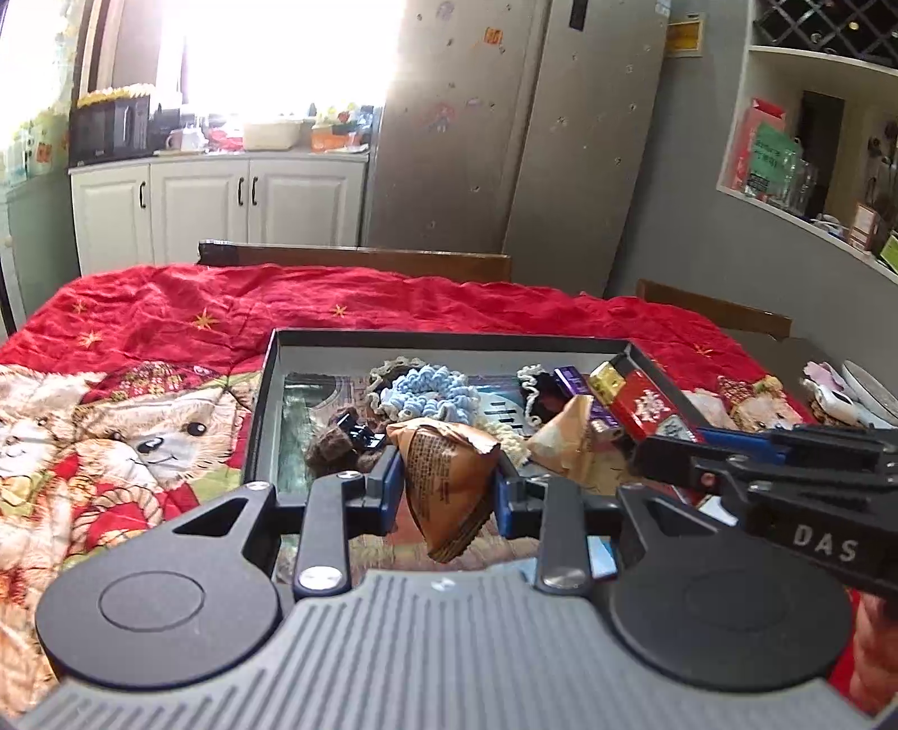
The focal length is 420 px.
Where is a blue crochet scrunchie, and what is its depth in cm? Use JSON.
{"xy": [409, 398], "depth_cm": 24.1}
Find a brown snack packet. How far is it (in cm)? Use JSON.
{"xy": [450, 460], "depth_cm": 12.9}
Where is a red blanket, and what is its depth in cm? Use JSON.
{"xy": [129, 381], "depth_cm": 26.4}
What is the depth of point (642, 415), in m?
0.171
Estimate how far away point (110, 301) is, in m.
0.348
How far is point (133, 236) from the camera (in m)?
1.371
